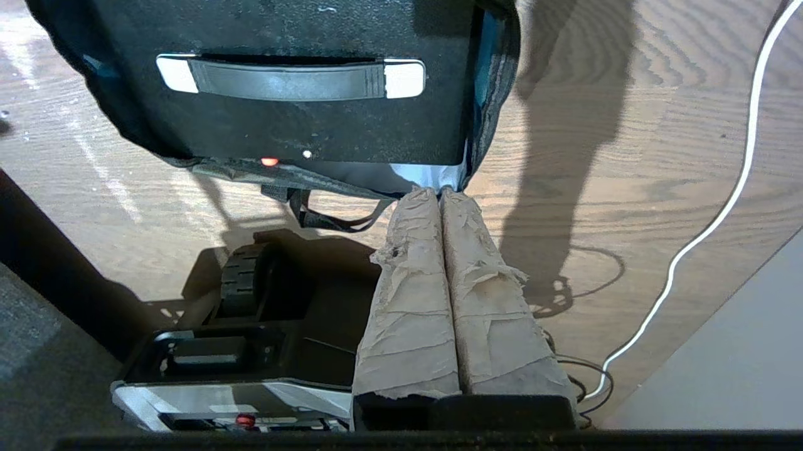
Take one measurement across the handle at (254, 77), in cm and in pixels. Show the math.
Real size: about 19.5 cm
Endpoints: (162, 75), (424, 82)
Apparent size = sqrt((424 - 162)^2 + (82 - 75)^2) = 262 px
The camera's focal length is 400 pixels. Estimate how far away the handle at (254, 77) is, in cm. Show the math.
Depth = focal length * real size / apparent size = 400 * 19.5 / 262 = 29.8 cm
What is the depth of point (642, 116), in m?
0.465
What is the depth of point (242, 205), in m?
0.612
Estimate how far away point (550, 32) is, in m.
0.405
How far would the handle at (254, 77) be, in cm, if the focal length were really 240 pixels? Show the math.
Depth = focal length * real size / apparent size = 240 * 19.5 / 262 = 17.9 cm
